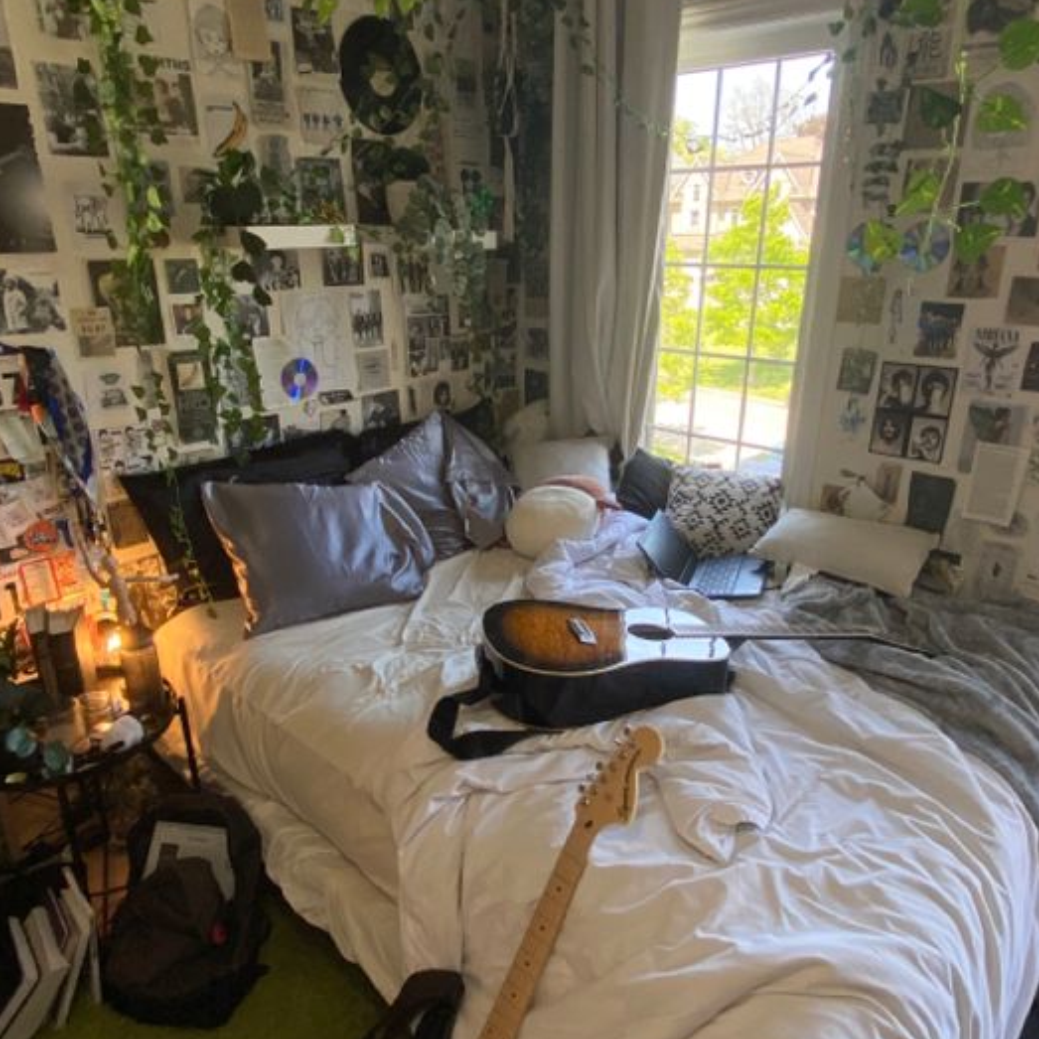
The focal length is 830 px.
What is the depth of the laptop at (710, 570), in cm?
224.2
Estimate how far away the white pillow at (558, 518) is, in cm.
225.2
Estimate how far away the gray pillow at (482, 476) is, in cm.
243.9
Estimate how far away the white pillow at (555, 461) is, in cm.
259.8
